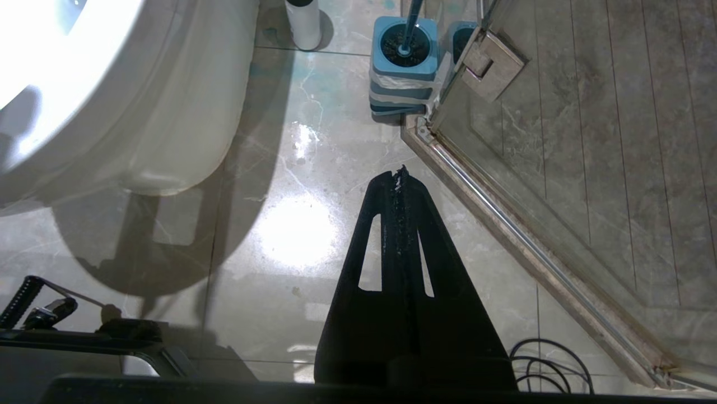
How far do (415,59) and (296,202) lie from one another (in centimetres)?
32.2

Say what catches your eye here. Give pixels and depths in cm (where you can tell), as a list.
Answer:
- pale polished floor tiles [291,235]: 65.0 cm
- glass shower screen [487,62]
- white cylindrical container [302,23]: 66.7 cm

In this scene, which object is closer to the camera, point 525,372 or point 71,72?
point 71,72

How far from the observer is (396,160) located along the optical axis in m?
0.69

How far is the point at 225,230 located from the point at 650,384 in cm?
75.0

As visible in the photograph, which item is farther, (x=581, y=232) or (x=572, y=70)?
(x=581, y=232)

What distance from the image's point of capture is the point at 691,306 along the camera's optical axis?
46.2 centimetres

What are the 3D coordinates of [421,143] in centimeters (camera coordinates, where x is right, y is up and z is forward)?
(10.9, 11.0, 65.3)

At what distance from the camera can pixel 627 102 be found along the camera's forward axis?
348 mm

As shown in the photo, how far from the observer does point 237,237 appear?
646mm

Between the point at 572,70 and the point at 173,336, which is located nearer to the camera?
the point at 572,70

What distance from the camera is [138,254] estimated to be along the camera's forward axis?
632 mm

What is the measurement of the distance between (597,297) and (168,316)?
0.72 m

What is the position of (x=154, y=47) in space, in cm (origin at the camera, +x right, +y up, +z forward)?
(-19.1, 14.4, 32.9)

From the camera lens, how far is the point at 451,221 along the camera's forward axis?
2.161 feet

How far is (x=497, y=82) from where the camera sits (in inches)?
17.99

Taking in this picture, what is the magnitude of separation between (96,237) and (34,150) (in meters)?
0.44

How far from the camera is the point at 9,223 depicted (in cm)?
63.2
